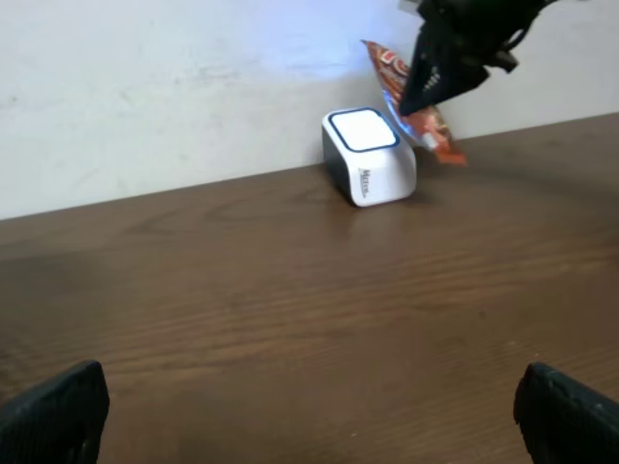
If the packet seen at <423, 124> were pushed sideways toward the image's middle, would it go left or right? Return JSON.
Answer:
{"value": "left"}
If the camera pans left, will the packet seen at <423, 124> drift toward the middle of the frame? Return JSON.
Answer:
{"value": "no"}
